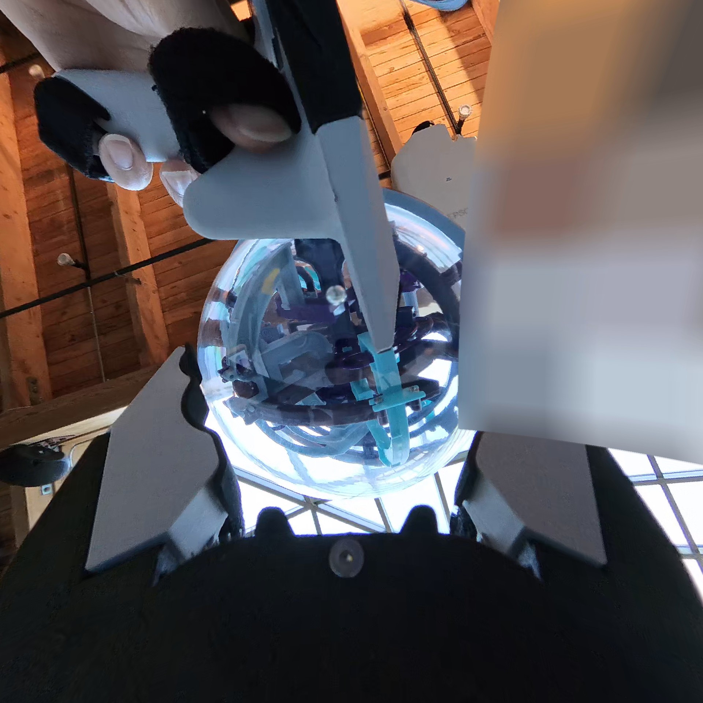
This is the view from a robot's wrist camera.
What's the depth to the maze ball at (304, 380)?
[A] 57 mm [B] 218 mm [C] 111 mm [D] 427 mm
C
Given point (174, 269) and point (214, 347), return the one farther from the camera.
[A] point (174, 269) [B] point (214, 347)
A
Which is the far one, point (668, 578) or the steel ball at (335, 294)?
[A] the steel ball at (335, 294) [B] point (668, 578)
A
Depth comparison between point (335, 141) and point (357, 420): which is farther?
[A] point (357, 420) [B] point (335, 141)
A
Tell me how far into the scene point (2, 421) sits, measured from the camera.
[A] 629 mm [B] 3954 mm [C] 2142 mm [D] 1161 mm
C
In the actual world, point (2, 421) is how far from the steel ball at (335, 294)?
[A] 1780 mm [B] 3285 mm [C] 6064 mm [D] 964 mm
B
